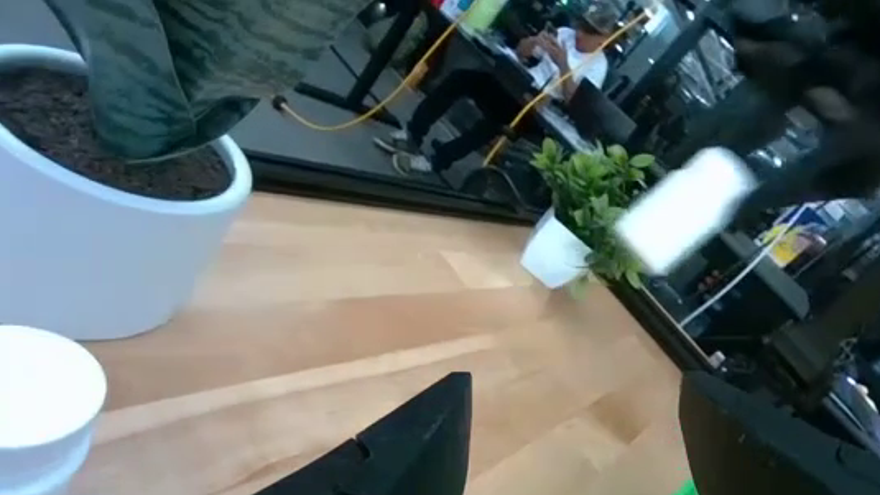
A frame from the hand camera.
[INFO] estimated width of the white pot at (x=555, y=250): 2.7 inches
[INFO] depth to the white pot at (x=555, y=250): 23.2 inches
